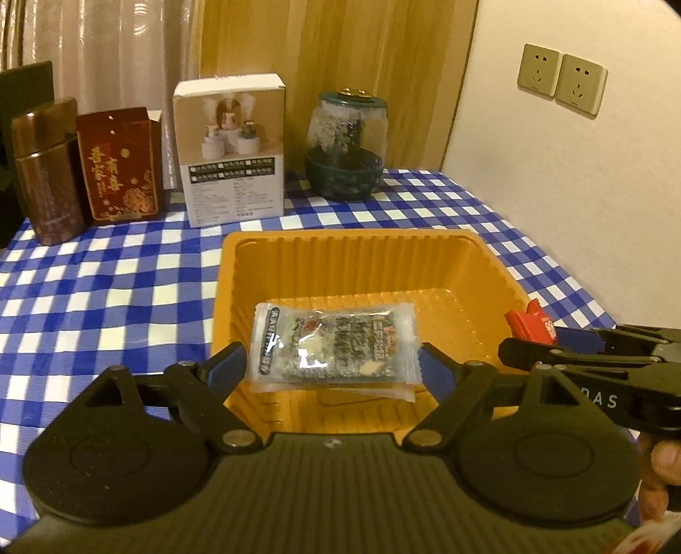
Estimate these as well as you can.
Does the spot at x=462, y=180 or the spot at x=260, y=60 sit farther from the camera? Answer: spot at x=462, y=180
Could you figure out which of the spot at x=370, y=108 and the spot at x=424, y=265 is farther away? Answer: spot at x=370, y=108
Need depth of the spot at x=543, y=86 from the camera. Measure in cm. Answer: 37.5
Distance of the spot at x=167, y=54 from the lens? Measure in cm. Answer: 89.4
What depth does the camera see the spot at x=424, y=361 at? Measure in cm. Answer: 12.8
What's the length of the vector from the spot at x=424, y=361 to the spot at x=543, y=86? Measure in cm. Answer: 52.7
